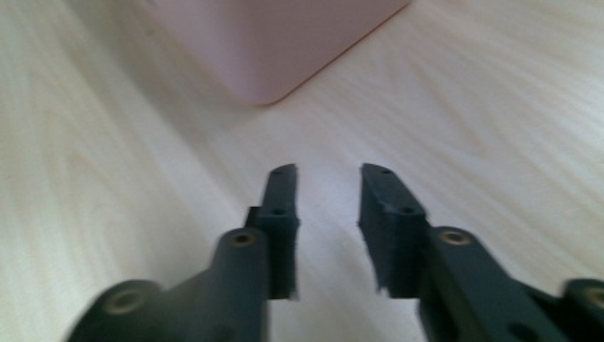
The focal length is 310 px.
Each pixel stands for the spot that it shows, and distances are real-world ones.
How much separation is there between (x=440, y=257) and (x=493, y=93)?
144mm

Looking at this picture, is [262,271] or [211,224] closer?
[262,271]

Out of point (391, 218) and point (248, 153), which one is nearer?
point (391, 218)

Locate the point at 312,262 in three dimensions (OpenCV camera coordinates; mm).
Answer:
(5, 42, 141)

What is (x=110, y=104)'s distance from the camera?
7.51 inches

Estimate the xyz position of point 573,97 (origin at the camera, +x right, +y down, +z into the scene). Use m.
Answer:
(0.145, -0.039, 0.164)

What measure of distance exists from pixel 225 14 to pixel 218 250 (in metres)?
0.101

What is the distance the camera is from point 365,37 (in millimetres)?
195

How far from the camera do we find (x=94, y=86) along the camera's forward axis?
0.649 feet

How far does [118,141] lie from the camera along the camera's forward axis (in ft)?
0.585

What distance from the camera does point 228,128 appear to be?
6.94 inches

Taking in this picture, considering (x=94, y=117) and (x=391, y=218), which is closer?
(x=391, y=218)

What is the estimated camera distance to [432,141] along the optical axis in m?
0.161

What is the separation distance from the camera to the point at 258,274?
0.198 ft

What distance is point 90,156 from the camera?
17.5 cm

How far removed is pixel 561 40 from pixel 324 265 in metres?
0.190

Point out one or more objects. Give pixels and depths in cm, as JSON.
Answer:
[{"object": "table", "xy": [499, 107], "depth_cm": 16.6}, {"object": "pink box", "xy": [277, 43], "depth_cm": 14.7}]

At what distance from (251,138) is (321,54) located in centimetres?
6.2
